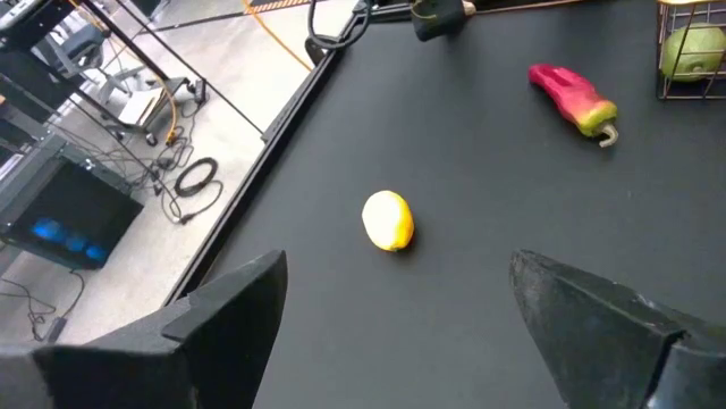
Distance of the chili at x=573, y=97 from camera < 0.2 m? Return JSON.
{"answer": false}
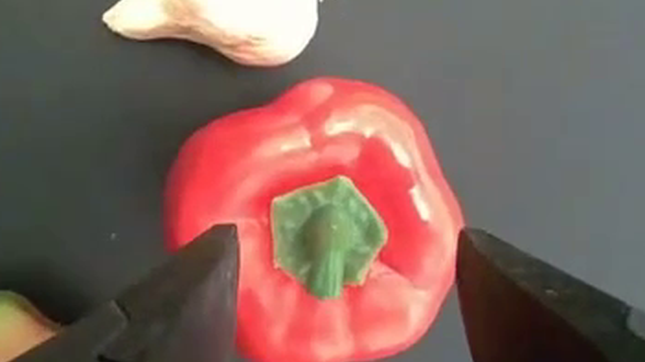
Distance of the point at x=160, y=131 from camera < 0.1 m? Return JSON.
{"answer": false}
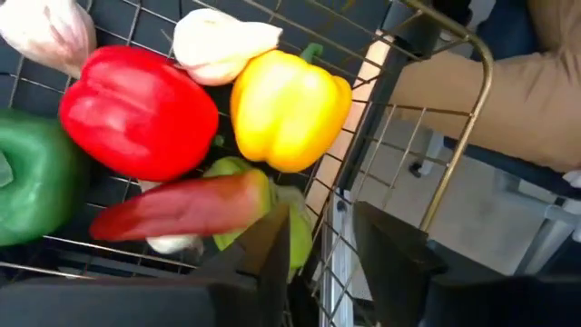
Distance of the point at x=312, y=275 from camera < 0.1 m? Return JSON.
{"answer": false}
